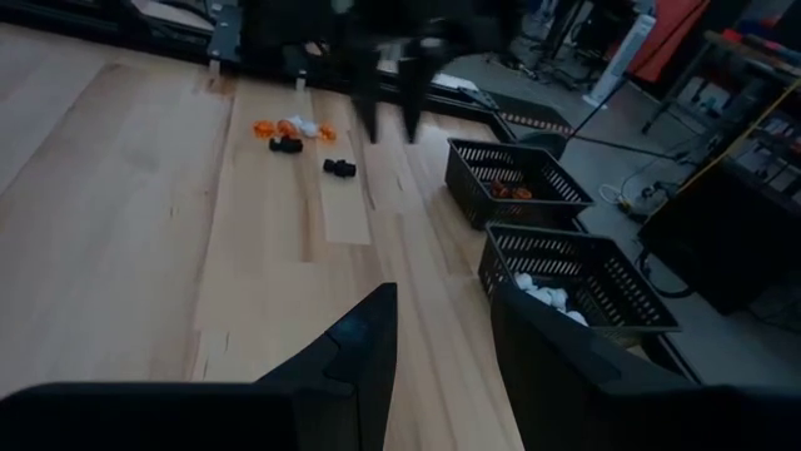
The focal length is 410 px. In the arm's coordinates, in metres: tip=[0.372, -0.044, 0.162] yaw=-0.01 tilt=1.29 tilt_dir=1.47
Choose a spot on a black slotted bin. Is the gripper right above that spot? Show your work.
Black slotted bin: at (482, 162)
Where the gripper would land: below the image
Gap right in the image ≈ 0.130 m
Gap up in the image ≈ 0.371 m
Image right, in the arm's axes = (cos(yaw), sin(yaw)) = (cos(-0.01), sin(-0.01)) = (1.000, -0.010)
Image up, in the arm's axes = (-sin(yaw), cos(yaw)) = (0.010, 1.000)
Move = gap right · image right + gap up · image up = 0.130 · (1.000, -0.010) + 0.371 · (0.010, 1.000) = (0.134, 0.370) m
Target = tip + move = (0.372, -0.044) + (0.134, 0.370) = (0.506, 0.326) m
Length of the move = √(0.134² + 0.370²) = 0.394 m
Lined up (within 0.02 m)? 0.394 ≥ 0.02, so no
